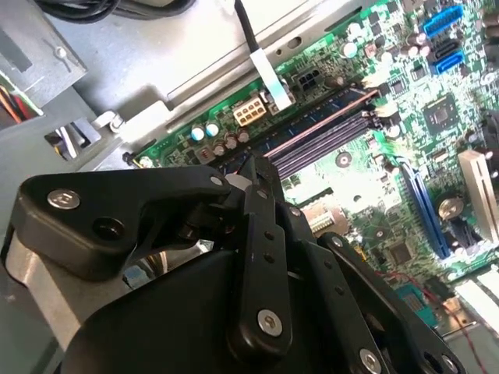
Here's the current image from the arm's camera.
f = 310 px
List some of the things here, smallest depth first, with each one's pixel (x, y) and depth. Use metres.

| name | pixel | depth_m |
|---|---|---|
| black cable | [253, 46] | 0.174 |
| red wire | [25, 111] | 0.190 |
| green motherboard | [399, 192] | 0.235 |
| red wire | [432, 297] | 0.264 |

